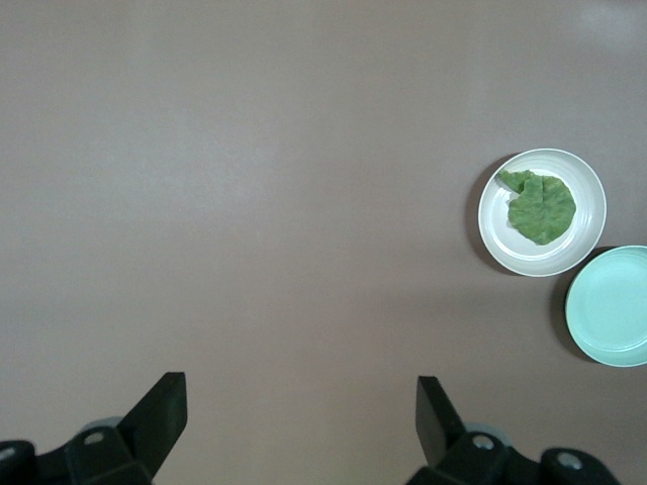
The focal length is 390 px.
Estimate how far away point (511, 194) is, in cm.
61.1
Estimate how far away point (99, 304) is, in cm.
63.9
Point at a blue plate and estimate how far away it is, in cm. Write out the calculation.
Location: (608, 293)
Edge pixels: (606, 252), (606, 364)
Size in pixels = 364 - 252 = 112 px
Physical size ~ 18.5 cm
Depth = focal length * physical size / size in pixels = 390 * 18.5 / 112 = 64.4 cm
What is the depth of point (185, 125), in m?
0.608
